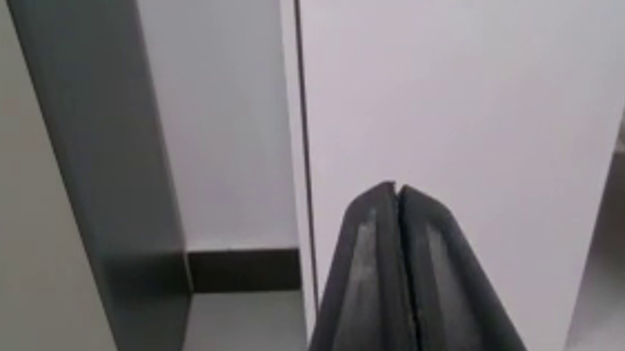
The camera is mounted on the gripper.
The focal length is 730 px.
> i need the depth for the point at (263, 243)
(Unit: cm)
111.3
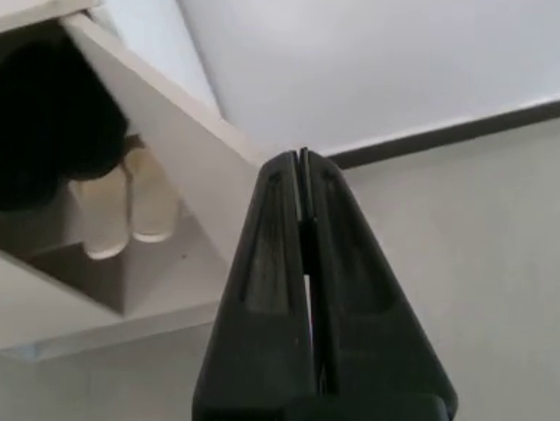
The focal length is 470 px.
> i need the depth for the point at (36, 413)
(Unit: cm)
110.0
